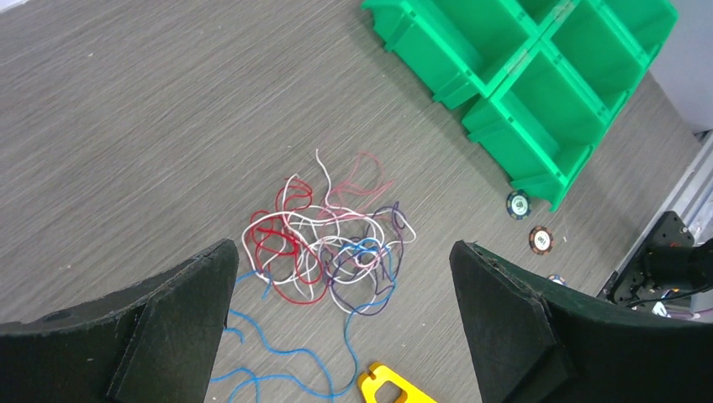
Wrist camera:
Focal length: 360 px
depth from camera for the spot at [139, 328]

approx. 8 cm

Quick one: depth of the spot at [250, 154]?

approx. 40 cm

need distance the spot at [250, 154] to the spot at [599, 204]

approx. 51 cm

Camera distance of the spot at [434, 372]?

approx. 44 cm

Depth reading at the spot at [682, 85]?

approx. 65 cm

